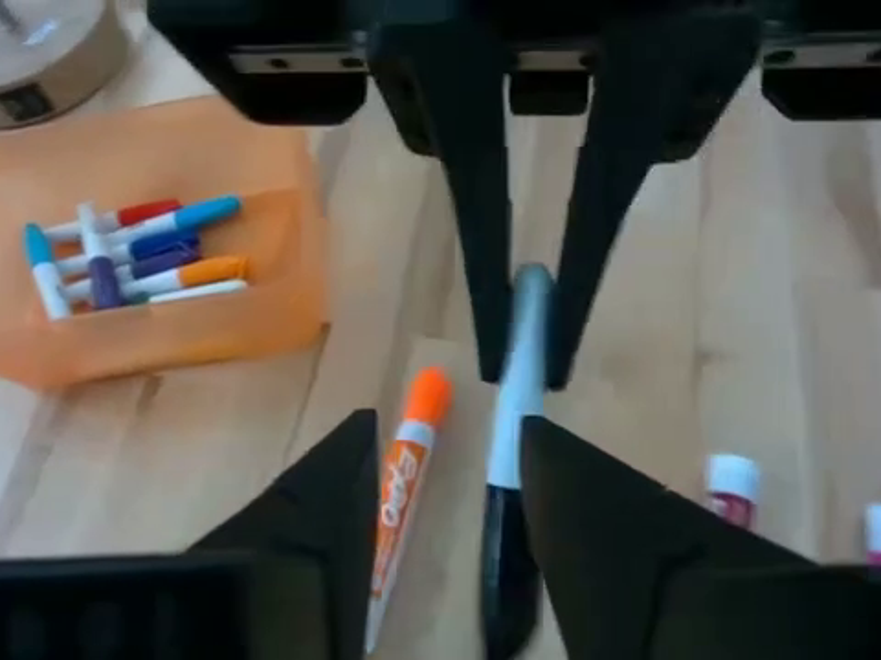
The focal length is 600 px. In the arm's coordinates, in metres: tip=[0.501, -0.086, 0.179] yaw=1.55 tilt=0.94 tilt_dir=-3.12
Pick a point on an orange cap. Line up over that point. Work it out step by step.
Orange cap: at (430, 393)
Spot straight below the gripper: (453, 598)
Gap right in the image ≈ -0.007 m
Gap up in the image ≈ 0.086 m
Image right, in the arm's axes = (cos(yaw), sin(yaw)) = (cos(1.55), sin(1.55)) = (0.021, 1.000)
Image up, in the arm's axes = (-sin(yaw), cos(yaw)) = (-1.000, 0.021)
Move = gap right × image right + gap up × image up = -0.007 × (0.021, 1.000) + 0.086 × (-1.000, 0.021) = (-0.086, -0.005) m
New position = tip + move = (0.501, -0.086) + (-0.086, -0.005) = (0.415, -0.091) m
Distance to move = √((-0.086)² + (-0.005)²) = 0.086 m
Lined up to begin with (within 0.02 m)? 0.086 ≥ 0.02, so no
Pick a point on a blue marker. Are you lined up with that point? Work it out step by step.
Blue marker: at (206, 211)
Spot straight below the gripper: (453, 598)
Gap right in the image ≈ -0.131 m
Gap up in the image ≈ 0.203 m
Image right, in the arm's axes = (cos(yaw), sin(yaw)) = (cos(1.55), sin(1.55)) = (0.021, 1.000)
Image up, in the arm's axes = (-sin(yaw), cos(yaw)) = (-1.000, 0.021)
Move = gap right × image right + gap up × image up = -0.131 × (0.021, 1.000) + 0.203 × (-1.000, 0.021) = (-0.206, -0.127) m
New position = tip + move = (0.501, -0.086) + (-0.206, -0.127) = (0.295, -0.213) m
Distance to move = √((-0.206)² + (-0.127)²) = 0.242 m
Lined up (within 0.02 m)? 0.242 ≥ 0.02, so no
